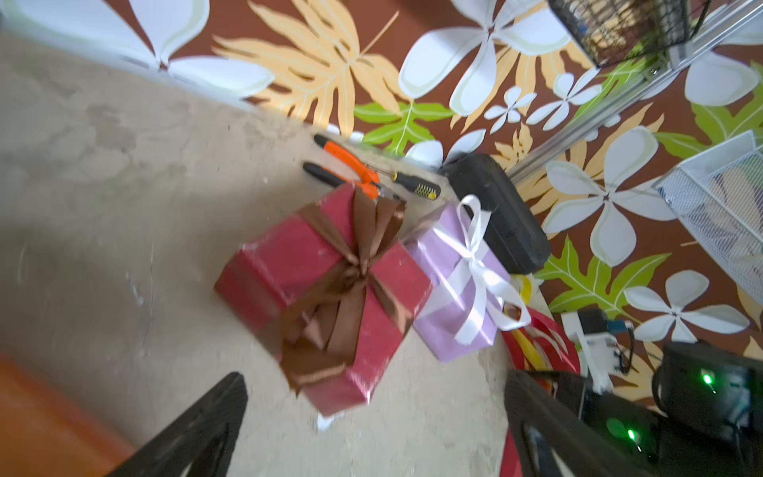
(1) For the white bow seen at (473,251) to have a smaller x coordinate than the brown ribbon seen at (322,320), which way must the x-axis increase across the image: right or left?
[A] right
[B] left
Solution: B
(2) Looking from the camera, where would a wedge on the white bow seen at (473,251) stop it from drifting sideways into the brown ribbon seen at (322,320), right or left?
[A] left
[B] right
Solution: A
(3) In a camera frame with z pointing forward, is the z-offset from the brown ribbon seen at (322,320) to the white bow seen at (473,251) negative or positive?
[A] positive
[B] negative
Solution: A
